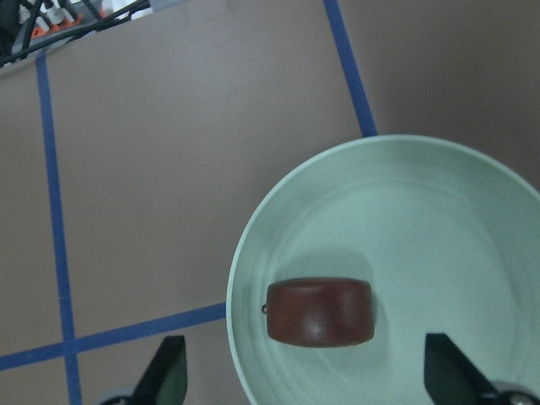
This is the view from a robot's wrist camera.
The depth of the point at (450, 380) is 124 millimeters.
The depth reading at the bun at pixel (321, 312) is 212 millimeters.
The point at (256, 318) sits 243 millimeters from the camera.
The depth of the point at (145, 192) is 289 millimeters.
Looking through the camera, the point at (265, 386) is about 230 millimeters away.
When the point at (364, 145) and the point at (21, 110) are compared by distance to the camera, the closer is the point at (364, 145).
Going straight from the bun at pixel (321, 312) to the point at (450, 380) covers 94 millimeters.
